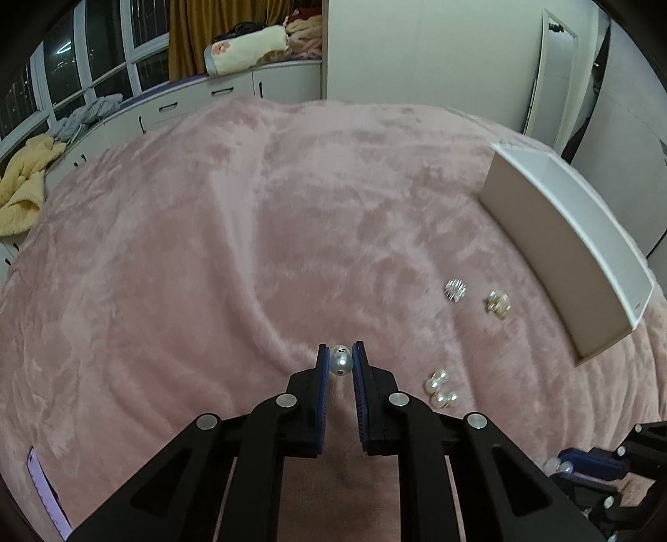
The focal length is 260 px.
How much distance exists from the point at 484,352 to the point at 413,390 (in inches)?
3.29

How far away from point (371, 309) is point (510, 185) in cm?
25.9

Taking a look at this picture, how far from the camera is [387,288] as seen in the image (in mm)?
213

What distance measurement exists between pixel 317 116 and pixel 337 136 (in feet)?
0.425

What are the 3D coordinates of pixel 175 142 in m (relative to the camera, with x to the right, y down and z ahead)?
(-0.251, -0.226, 0.295)

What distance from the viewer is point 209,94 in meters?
0.991

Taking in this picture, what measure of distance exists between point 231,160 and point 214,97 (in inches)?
50.53

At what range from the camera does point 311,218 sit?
0.815ft

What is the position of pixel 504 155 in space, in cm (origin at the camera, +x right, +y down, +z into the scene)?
(21.4, -16.7, 24.1)

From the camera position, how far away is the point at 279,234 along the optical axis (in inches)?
9.29

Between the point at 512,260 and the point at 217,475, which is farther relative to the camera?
the point at 512,260

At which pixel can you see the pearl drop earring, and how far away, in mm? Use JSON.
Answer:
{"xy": [341, 365], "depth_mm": 116}

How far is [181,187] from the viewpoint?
0.226 metres

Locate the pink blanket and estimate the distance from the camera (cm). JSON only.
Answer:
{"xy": [234, 234], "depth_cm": 21.8}

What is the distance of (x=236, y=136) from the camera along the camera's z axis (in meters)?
0.321

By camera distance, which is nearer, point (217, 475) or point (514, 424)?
point (217, 475)

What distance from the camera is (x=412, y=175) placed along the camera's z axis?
1.092 feet

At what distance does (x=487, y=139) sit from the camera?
442 mm

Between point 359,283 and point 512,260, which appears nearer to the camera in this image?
point 359,283
